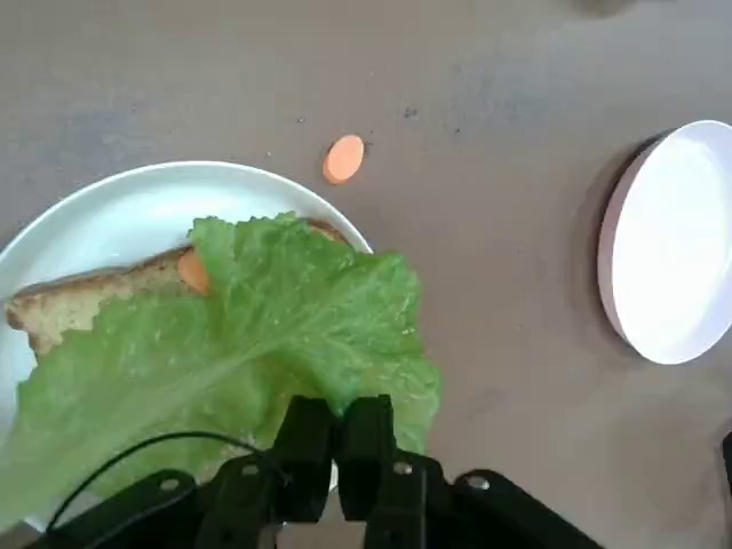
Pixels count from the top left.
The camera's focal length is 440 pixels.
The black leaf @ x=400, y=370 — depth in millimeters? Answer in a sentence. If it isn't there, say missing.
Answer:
missing
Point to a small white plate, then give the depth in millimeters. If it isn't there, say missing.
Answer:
x=116, y=195, 180 millimetres
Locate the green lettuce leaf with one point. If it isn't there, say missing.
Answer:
x=264, y=332
